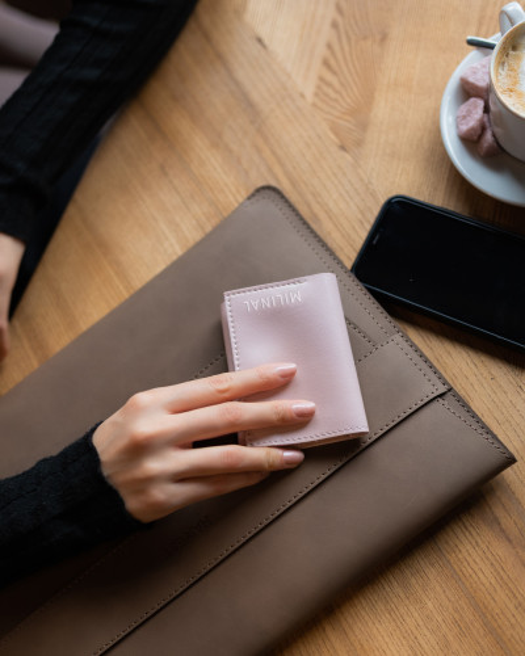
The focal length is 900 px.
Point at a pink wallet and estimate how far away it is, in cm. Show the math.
Location: (302, 344)
Edges: (265, 285), (336, 440)
Size in pixels = √((336 - 265)² + (440 - 285)²) = 170 px
Actual size ≈ 11.8 cm
Depth = focal length × actual size / size in pixels = 900 × 11.8 / 170 = 62.5 cm
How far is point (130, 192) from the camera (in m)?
0.732
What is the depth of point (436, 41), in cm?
70.7
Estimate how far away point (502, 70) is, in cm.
61.2
